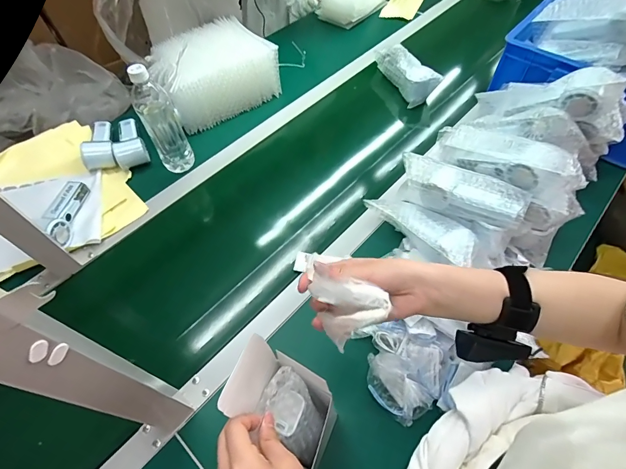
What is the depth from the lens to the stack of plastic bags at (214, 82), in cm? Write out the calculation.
Opposite edges: (170, 95), (277, 46)
Real size across the line of sight ≈ 28.7 cm
Apparent size = √((277 − 170)² + (95 − 46)²) = 118 px
Focal length ≈ 350 px
Distance from the camera = focal length × real size ÷ apparent size = 350 × 28.7 ÷ 118 = 85.1 cm
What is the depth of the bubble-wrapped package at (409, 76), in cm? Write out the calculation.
Opposite edges: (385, 47), (425, 101)
Real size across the line of sight ≈ 16.7 cm
Apparent size = √((425 − 385)² + (101 − 47)²) = 67 px
Distance from the camera = focal length × real size ÷ apparent size = 350 × 16.7 ÷ 67 = 87.2 cm
